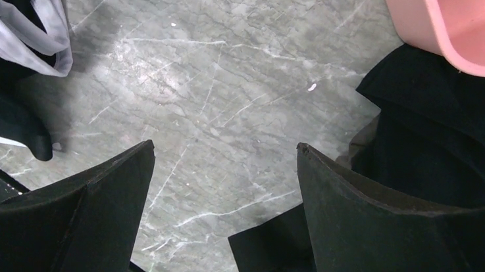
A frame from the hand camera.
the black fabric at pixel 427,157 fingertip range = 0.139 metres.
